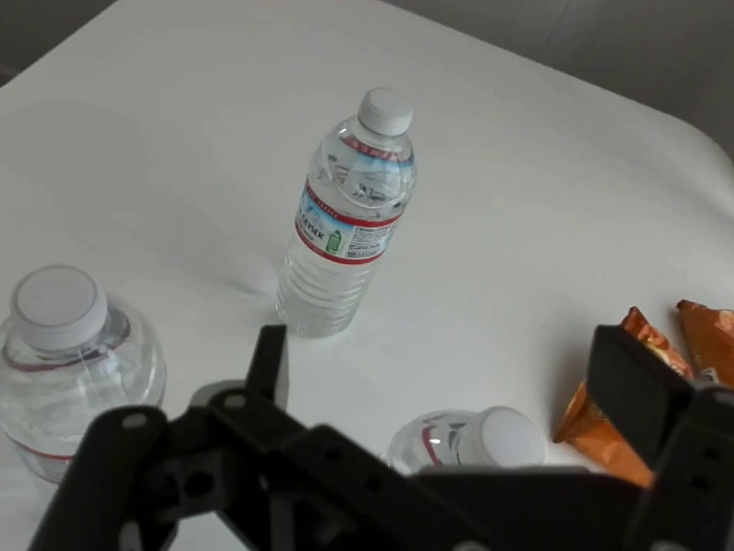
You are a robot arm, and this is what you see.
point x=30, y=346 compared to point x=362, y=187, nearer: point x=30, y=346
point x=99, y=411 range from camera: 19.2 centimetres
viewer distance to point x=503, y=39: 92.9 centimetres
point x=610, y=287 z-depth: 55.4 centimetres
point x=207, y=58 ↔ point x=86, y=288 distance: 48.7 centimetres
